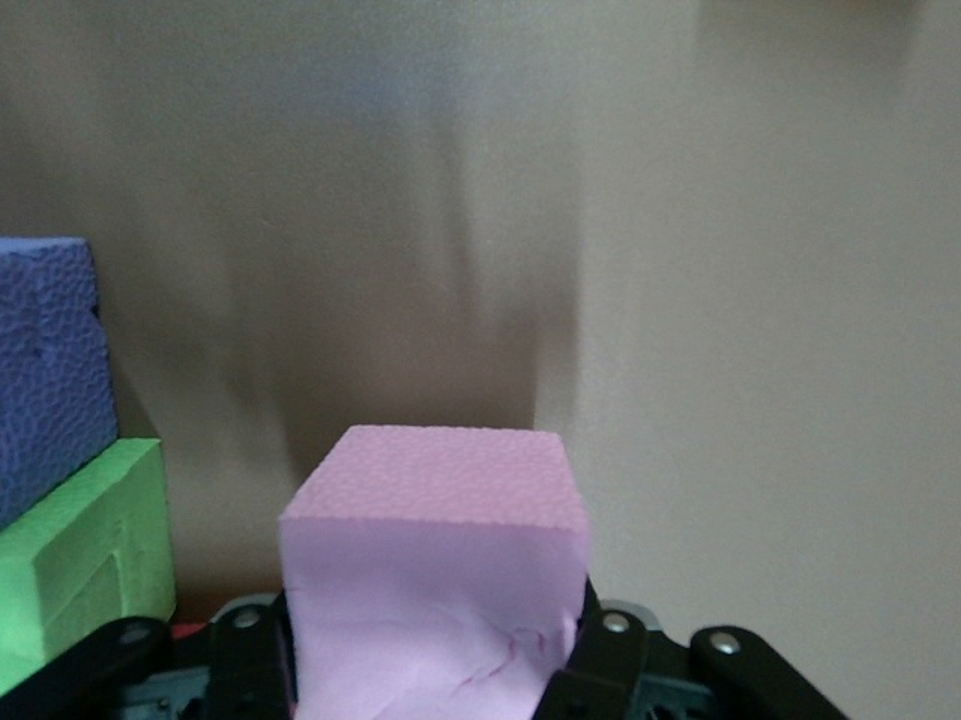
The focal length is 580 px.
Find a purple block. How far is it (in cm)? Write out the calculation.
Location: (47, 377)
Edge pixels: (59, 237), (59, 483)
Size in pixels = 483 - 237 = 246 px
Real size ≈ 6.1 cm
Depth = focal length * real size / size in pixels = 580 * 6.1 / 246 = 14.4 cm
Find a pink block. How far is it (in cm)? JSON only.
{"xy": [434, 572], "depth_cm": 11.1}
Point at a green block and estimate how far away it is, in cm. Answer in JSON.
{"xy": [83, 557], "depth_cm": 13.6}
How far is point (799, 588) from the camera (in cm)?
21.4
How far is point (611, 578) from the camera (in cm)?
20.3
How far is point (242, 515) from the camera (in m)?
0.181
